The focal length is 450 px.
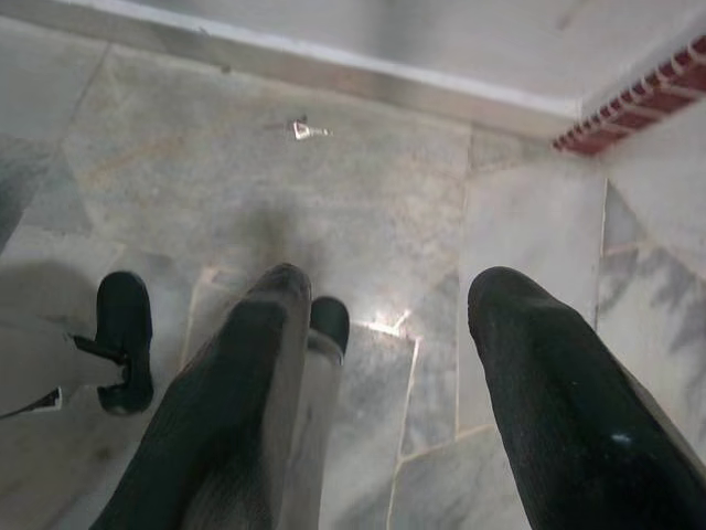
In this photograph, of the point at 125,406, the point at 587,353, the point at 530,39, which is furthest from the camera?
the point at 125,406

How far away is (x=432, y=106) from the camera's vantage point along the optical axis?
637 millimetres

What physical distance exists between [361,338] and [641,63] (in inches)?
18.22

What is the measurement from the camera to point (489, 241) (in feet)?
2.140

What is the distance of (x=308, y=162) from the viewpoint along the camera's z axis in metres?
0.655

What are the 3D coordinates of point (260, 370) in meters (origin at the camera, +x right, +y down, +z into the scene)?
(-0.013, 0.016, 0.062)

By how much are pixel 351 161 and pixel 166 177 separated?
27.2cm

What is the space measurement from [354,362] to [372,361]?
0.082 feet

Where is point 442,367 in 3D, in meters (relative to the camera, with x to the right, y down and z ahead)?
(0.129, 0.154, 0.637)

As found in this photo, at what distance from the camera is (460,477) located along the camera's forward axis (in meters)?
0.625

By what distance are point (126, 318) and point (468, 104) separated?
55.7 centimetres

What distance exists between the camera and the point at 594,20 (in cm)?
42.0

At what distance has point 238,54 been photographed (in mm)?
616

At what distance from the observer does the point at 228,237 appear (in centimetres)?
64.7

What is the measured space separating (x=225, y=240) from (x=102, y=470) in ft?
1.179

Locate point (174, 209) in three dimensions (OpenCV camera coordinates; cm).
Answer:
(-25.9, -7.3, 64.9)

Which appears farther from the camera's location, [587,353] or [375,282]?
[375,282]

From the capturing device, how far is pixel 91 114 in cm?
65.6

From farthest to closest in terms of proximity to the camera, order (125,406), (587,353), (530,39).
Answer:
(125,406) → (530,39) → (587,353)

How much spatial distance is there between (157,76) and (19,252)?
32.5 cm

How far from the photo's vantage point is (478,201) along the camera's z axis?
2.150 feet

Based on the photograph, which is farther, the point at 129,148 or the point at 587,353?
the point at 129,148

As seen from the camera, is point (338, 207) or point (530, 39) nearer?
point (530, 39)
